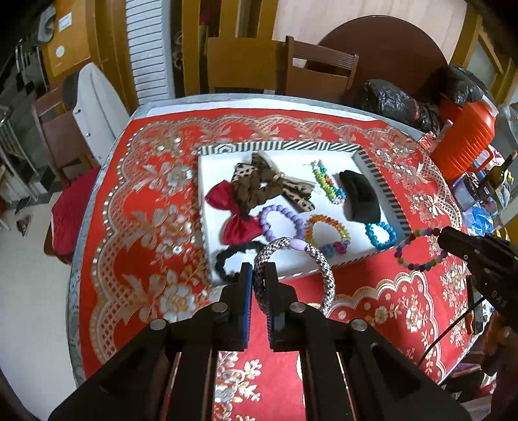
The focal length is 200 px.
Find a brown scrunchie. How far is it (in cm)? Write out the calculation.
Position in the image: (249, 193)
Edges: (245, 176), (264, 203)
Size in the image = sqrt((264 - 245)**2 + (203 - 176)**2) = 33 px
Physical size ~ 4.6 cm
Distance from the camera = focal length * physical size / size in the image = 200 * 4.6 / 33 = 27.9 cm
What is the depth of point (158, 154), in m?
0.34
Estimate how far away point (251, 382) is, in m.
0.17
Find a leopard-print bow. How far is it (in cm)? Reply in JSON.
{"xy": [297, 190], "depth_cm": 30.3}
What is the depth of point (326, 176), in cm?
34.4
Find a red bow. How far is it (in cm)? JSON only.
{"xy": [240, 231], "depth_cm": 25.9}
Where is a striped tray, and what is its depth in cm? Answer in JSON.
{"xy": [294, 157], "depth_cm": 36.5}
